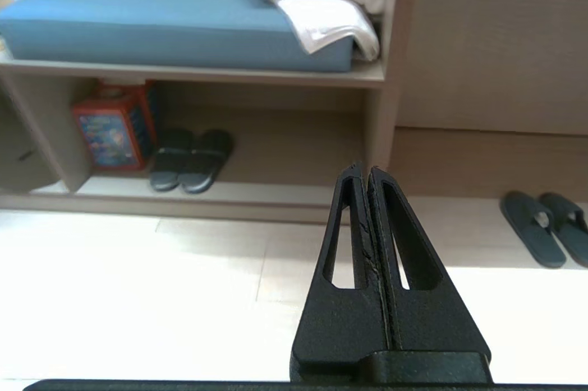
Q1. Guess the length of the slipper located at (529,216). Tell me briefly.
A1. Best guess, 252mm.

